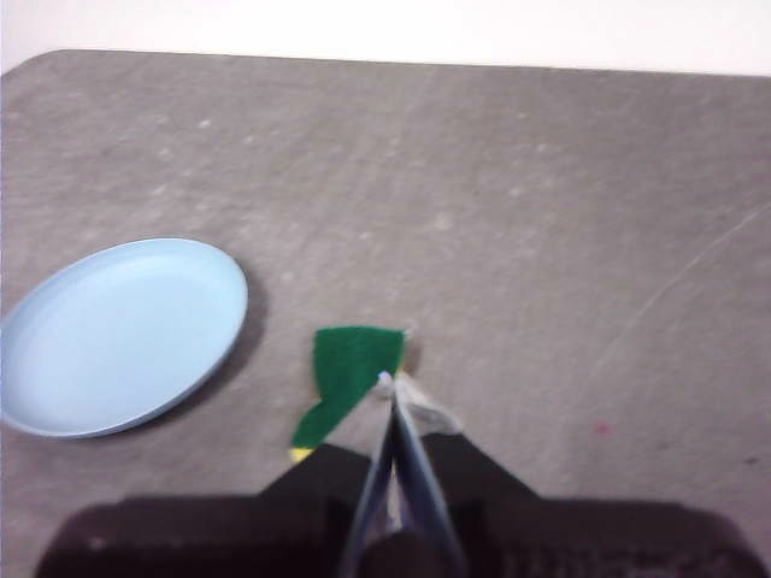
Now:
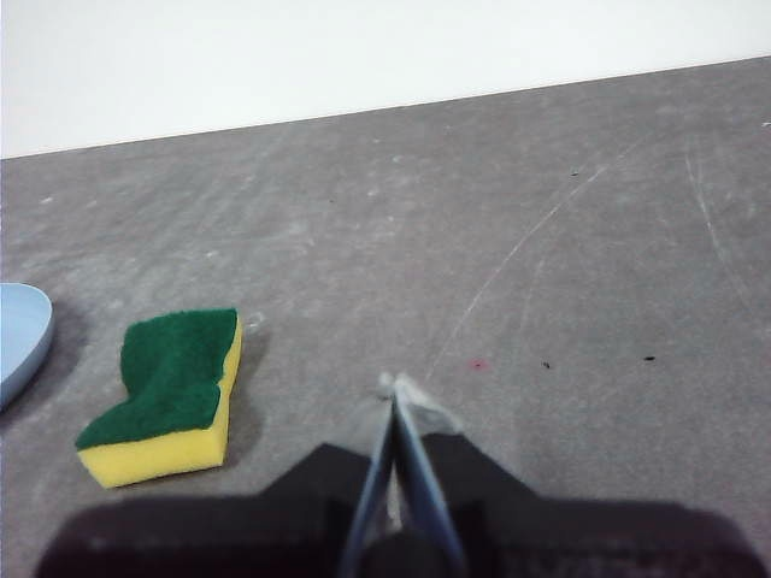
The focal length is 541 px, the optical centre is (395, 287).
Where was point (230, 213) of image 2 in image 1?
[379, 187]
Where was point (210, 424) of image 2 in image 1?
hidden
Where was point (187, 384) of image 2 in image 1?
hidden
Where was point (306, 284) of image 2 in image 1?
[452, 297]
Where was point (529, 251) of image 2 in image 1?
[663, 309]
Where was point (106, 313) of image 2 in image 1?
[281, 285]
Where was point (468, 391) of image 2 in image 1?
[591, 454]
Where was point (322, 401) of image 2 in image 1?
[468, 430]
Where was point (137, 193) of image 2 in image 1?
[289, 136]
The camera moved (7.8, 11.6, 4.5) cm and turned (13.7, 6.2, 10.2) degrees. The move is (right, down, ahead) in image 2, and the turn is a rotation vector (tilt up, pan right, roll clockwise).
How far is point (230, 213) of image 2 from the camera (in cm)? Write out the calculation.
Match in image 1: (379, 187)
Lens distortion: small
Corrected for the turn = (379, 187) rotated by (-13.7, -6.2, -10.2) degrees = (315, 326)
Disparity in y = 326 - 213 = 113 px
Pixels from centre = 326 - 287 = 39 px
Depth = (focal length * move down - pixels from centre * move ahead) / disparity = (541 * 11.6 - 39 * 4.5) / 113 = (6275.6 - 175.5) / 113 = 6100.1 / 113 = 54.0 cm
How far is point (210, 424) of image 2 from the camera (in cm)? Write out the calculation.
Match in image 1: hidden, so can't triangulate
Depth: about 26.2 cm
